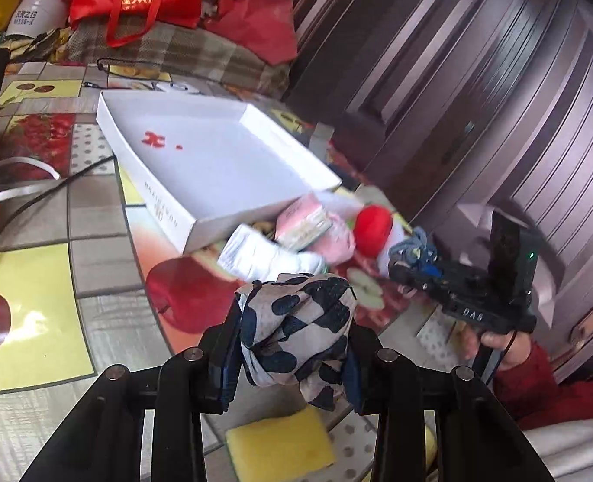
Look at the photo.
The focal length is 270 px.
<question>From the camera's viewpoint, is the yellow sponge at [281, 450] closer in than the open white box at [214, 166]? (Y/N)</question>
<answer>Y</answer>
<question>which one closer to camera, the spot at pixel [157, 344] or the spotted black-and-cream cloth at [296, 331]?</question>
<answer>the spotted black-and-cream cloth at [296, 331]</answer>
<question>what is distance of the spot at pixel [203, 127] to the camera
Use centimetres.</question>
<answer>37.9 centimetres</answer>
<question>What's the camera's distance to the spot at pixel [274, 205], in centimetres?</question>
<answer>26.2 centimetres</answer>
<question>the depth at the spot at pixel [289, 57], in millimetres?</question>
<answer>697 millimetres</answer>
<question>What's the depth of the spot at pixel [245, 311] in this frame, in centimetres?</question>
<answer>8.6 centimetres</answer>
